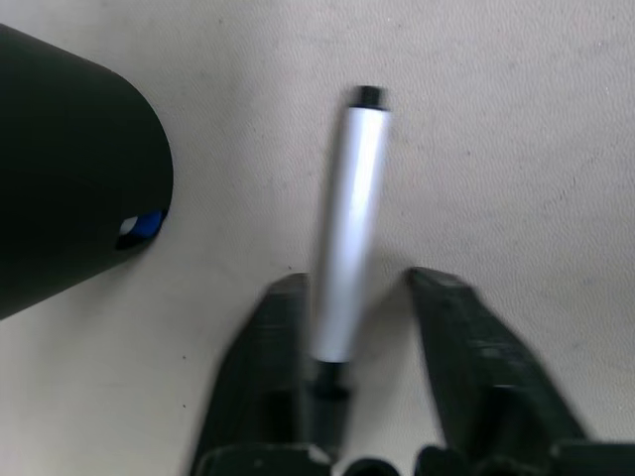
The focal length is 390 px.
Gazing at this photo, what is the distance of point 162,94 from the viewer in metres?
0.113

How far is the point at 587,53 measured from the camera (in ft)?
0.291

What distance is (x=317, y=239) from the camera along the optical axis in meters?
0.110

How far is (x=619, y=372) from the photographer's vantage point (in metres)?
0.103

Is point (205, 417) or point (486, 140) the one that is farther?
point (486, 140)

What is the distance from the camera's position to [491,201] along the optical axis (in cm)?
9.9

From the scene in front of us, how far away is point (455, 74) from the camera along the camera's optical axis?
9.4 centimetres

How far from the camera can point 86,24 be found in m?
0.113

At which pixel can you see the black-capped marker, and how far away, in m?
[347,238], 0.107 m

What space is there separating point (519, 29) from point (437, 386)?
0.085 m

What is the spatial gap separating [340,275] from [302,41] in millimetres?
63

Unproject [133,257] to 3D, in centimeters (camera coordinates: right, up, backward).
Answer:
(-6.0, -0.5, -12.5)

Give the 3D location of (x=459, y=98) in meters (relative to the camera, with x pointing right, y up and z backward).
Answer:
(0.035, 0.035, -0.095)

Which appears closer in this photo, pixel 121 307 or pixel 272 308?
pixel 272 308

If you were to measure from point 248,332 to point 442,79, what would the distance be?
75 mm

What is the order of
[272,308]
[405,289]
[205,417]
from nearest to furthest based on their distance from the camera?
[205,417] → [272,308] → [405,289]

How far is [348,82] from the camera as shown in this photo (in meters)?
0.101

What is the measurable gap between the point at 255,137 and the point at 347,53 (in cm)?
3.3
